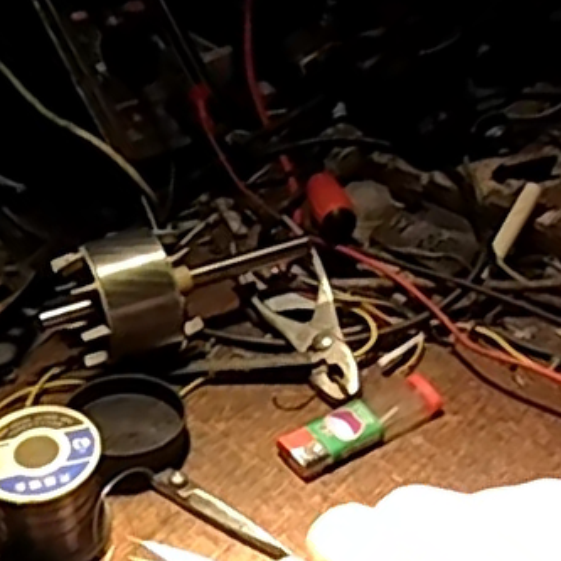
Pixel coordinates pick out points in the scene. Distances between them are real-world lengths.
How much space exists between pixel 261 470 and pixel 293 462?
0.016 metres

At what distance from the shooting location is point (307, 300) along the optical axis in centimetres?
51.9

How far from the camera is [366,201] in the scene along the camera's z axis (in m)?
0.590

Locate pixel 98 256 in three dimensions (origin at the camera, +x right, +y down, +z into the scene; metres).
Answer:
(-0.091, -0.012, 0.467)

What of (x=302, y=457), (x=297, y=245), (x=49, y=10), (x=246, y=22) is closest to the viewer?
(x=302, y=457)

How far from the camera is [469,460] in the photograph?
0.447m

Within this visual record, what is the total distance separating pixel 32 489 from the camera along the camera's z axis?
367mm

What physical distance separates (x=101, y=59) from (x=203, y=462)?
28.4 centimetres

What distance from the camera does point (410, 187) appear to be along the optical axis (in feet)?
1.964

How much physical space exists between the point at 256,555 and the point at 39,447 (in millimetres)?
103

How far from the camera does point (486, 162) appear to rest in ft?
1.970

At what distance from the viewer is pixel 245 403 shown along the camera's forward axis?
0.478 metres

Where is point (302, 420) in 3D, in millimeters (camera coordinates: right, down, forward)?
(10, 69, 467)

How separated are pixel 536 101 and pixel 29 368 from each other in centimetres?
38.4

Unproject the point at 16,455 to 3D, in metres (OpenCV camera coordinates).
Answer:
(-0.109, 0.072, 0.383)

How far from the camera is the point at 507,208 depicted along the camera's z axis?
564 mm

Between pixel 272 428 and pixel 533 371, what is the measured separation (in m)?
0.135

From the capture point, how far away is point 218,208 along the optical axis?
61.0cm

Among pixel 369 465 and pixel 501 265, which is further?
pixel 501 265

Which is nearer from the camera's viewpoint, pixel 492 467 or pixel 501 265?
pixel 492 467

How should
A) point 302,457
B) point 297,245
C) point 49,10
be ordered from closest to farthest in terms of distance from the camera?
point 302,457 < point 297,245 < point 49,10

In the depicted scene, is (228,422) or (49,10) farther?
(49,10)

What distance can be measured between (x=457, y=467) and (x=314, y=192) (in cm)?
19.3
